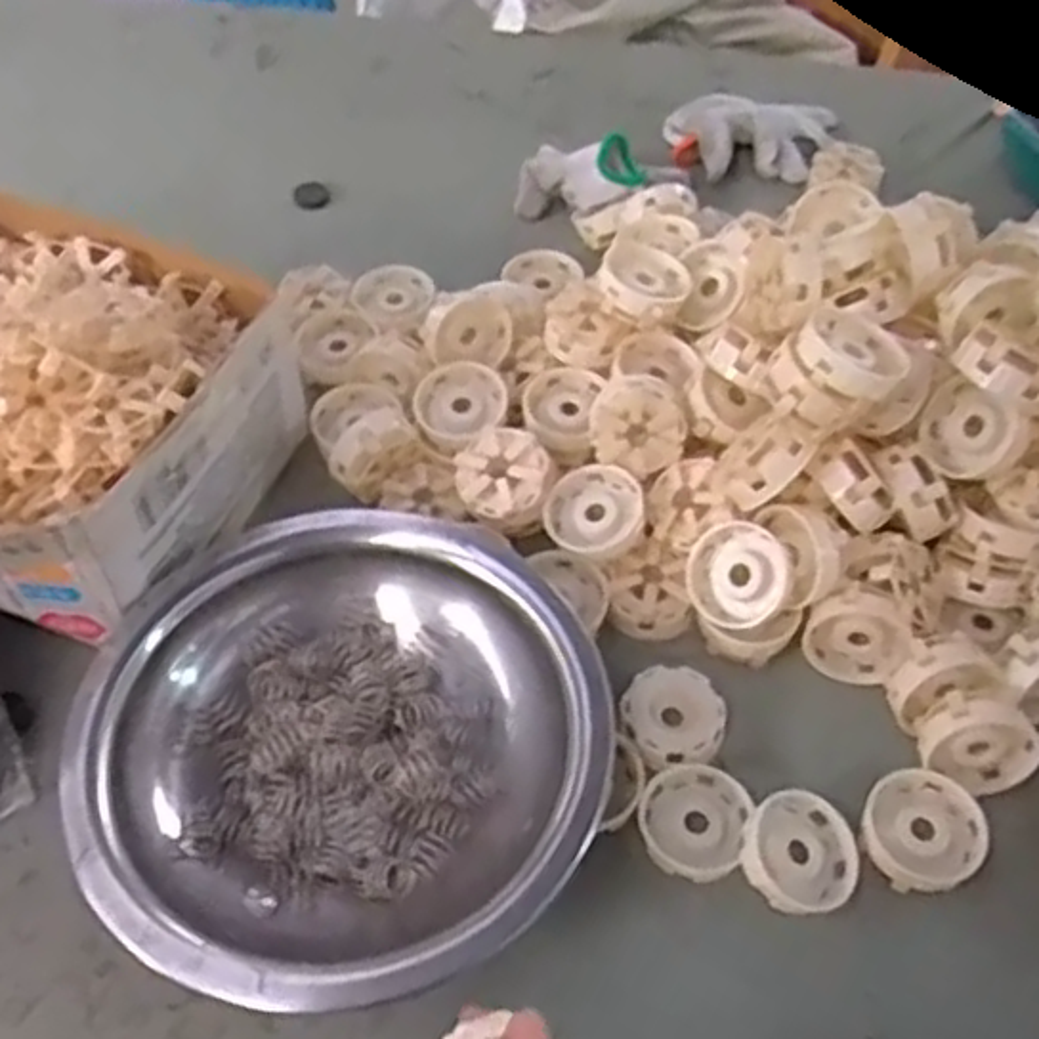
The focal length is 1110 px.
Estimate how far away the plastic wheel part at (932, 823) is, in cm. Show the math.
Opposite edges: (860, 832), (990, 832)
Actual size ≈ 7.7 cm
Apparent size = 990 - 860 = 130 px
Distance from the camera = focal length × actual size / apparent size = 1110 × 7.7 / 130 = 65.7 cm
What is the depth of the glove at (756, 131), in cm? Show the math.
Opposite edges: (664, 120), (827, 141)
Actual size ≈ 16.1 cm
Apparent size = √((827 - 664)² + (141 - 120)²) = 164 px
Distance from the camera = focal length × actual size / apparent size = 1110 × 16.1 / 164 = 109.0 cm
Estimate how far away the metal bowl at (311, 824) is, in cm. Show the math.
Opposite edges: (61, 758), (615, 758)
Actual size ≈ 33.5 cm
Apparent size = 615 - 61 = 554 px
Distance from the camera = focal length × actual size / apparent size = 1110 × 33.5 / 554 = 67.1 cm
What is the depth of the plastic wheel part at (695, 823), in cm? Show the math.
Opposite edges: (695, 763), (695, 882)
Actual size ≈ 7.1 cm
Apparent size = 882 - 763 = 119 px
Distance from the camera = focal length × actual size / apparent size = 1110 × 7.1 / 119 = 66.2 cm
